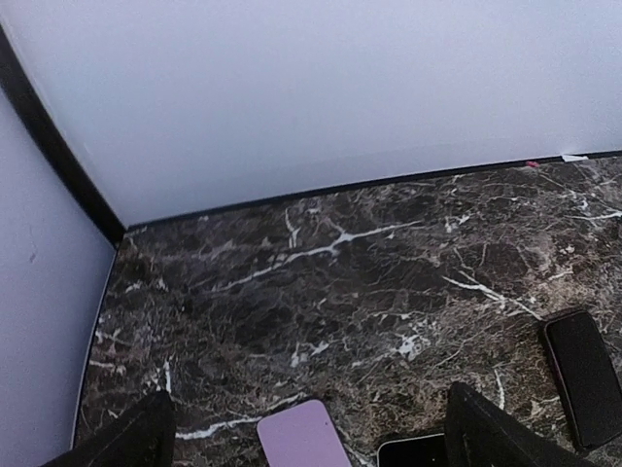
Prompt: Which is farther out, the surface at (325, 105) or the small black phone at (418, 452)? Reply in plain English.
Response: Between the surface at (325, 105) and the small black phone at (418, 452), the greater distance from the camera belongs to the surface at (325, 105).

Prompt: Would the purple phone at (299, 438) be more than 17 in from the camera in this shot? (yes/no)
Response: No.

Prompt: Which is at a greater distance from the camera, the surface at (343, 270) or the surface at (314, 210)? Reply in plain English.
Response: Of the surface at (343, 270) and the surface at (314, 210), the one sitting further away is the surface at (314, 210).

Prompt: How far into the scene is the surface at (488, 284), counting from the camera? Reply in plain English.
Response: The surface at (488, 284) lies at roughly 13.4 in from the camera.

